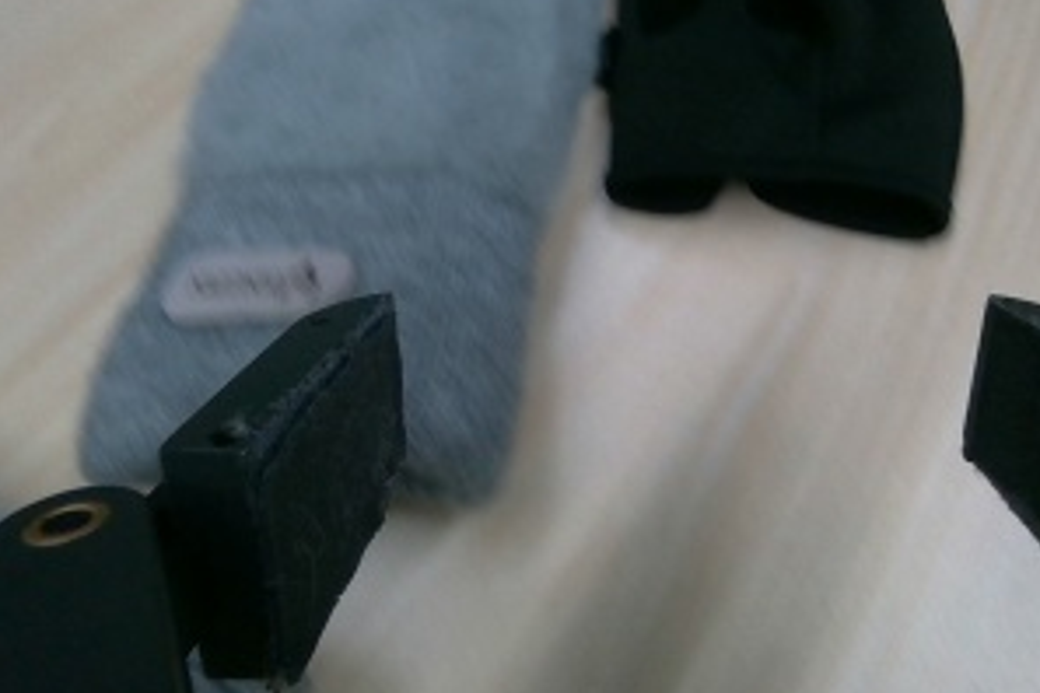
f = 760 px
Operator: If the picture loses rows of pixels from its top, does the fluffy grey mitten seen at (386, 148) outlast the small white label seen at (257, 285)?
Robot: no
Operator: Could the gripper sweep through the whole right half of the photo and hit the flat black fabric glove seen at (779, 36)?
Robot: yes
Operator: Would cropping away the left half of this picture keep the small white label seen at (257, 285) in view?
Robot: no
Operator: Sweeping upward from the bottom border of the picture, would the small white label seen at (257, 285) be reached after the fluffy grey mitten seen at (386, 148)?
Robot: no
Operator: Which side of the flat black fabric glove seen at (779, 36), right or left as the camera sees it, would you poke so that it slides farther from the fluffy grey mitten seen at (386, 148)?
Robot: left
